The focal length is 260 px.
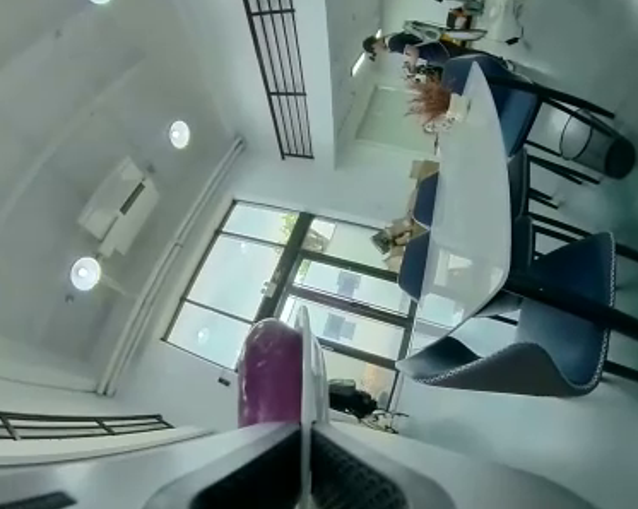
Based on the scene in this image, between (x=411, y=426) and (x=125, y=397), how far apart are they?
16.225ft

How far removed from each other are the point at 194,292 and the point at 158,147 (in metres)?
3.236

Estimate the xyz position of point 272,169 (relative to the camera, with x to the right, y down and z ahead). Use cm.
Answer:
(-109.4, -206.0, 618.3)

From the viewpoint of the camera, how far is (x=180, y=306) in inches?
190.78

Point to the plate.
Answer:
[305, 419]

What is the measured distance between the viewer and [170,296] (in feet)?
15.397

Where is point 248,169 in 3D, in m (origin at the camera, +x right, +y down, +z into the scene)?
(-1.709, -2.127, 6.279)

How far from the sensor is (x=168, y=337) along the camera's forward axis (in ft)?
14.828

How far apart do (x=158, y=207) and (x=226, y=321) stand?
118.23 inches

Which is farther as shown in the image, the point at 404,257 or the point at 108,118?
the point at 108,118

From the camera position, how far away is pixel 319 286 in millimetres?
4892

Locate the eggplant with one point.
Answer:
[271, 378]

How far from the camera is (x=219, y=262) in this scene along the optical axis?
17.481ft

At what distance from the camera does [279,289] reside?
4.862 meters

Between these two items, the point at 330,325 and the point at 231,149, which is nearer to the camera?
the point at 330,325

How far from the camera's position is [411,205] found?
4.626 metres

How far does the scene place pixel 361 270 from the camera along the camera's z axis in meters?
4.988

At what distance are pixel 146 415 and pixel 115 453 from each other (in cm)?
216.9

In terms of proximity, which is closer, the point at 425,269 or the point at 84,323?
the point at 425,269
